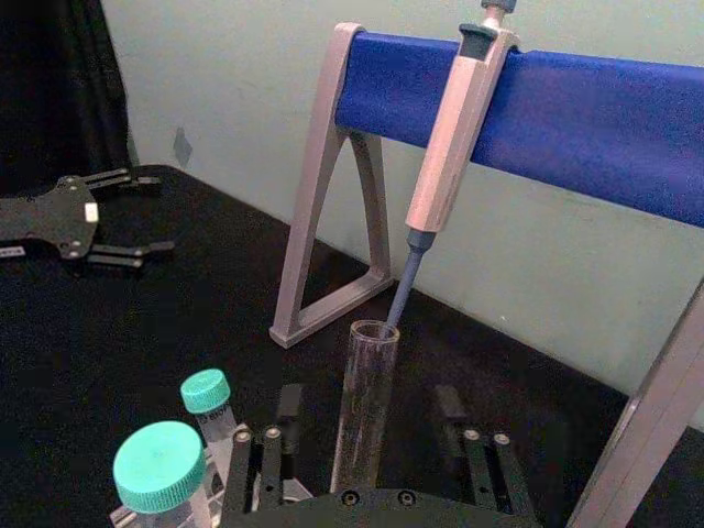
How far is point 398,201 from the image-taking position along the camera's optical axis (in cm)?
48.4

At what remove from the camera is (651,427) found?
221 millimetres

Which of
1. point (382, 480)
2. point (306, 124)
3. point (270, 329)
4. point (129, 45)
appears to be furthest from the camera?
point (129, 45)

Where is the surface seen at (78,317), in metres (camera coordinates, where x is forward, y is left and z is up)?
(0.437, 0.276, -0.054)

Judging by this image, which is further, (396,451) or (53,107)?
(53,107)

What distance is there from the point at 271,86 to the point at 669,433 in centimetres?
53.8

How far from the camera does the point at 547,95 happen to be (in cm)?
23.7

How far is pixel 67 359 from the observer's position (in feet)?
1.267

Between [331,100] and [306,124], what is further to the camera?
[306,124]

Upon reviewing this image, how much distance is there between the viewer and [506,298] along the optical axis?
437mm

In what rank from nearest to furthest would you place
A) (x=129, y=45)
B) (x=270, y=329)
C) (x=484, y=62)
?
(x=484, y=62) < (x=270, y=329) < (x=129, y=45)

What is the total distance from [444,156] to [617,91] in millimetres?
90

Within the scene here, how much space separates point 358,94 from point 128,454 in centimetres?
27.0

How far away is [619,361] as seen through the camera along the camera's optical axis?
38.2cm

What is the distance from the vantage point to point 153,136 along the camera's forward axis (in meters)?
0.843

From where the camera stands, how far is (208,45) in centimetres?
62.0

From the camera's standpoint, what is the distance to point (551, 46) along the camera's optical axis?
329 millimetres

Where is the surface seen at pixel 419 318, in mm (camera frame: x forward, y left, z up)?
(458, -74, -57)

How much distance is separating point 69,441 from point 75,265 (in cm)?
13.0

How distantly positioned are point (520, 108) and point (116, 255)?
0.296 meters

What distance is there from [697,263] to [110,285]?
1.823 feet

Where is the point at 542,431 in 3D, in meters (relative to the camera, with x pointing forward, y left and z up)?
(0.342, -0.154, -0.133)

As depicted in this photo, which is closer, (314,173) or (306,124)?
(314,173)
